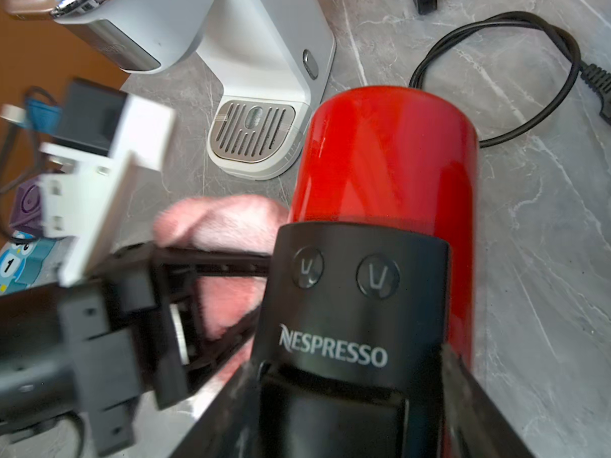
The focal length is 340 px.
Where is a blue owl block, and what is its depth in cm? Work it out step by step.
Pixel: (18, 266)
Endpoints: (3, 253), (39, 272)
Apparent size = √((39 − 3)² + (272 − 253)²) = 41 px
True size ≈ 5.2 cm
Depth = focal length × true size ÷ apparent size = 340 × 5.2 ÷ 41 = 43.1 cm
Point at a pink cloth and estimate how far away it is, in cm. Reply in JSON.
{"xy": [233, 222], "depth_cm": 18.1}
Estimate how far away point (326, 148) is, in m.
0.132
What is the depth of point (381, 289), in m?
0.099
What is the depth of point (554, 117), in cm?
31.6
